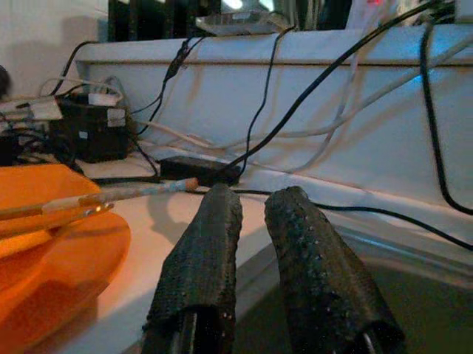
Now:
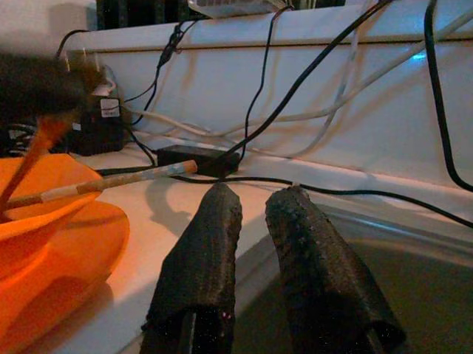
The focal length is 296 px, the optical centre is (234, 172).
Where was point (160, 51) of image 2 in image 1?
[168, 65]
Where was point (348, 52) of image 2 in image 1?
[348, 73]
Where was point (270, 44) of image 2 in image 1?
[274, 62]
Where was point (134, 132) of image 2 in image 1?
[139, 141]
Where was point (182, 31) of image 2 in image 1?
[190, 47]
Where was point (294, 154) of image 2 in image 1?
[294, 169]
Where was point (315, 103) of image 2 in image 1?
[315, 121]
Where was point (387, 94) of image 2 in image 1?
[385, 115]
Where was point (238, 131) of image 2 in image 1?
[240, 145]
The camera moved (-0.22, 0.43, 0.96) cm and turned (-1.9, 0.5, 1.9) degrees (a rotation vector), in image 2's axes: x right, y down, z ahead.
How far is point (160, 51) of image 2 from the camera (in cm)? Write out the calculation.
In image 1: (168, 65)
Lens distortion: small
With the camera's turn undone = (168, 65) rotated by (1.9, -0.5, -1.9) degrees = (161, 56)
Disparity in y = 56 - 51 = 5 px, too small to triangulate
Depth by eye ~ 54.1 cm
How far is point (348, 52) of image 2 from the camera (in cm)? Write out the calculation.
In image 1: (348, 73)
Lens distortion: small
With the camera's turn undone = (348, 73) rotated by (1.9, -0.5, -1.9) degrees = (343, 59)
Disparity in y = 59 - 52 = 7 px, too small to triangulate
Depth by eye ~ 35.7 cm
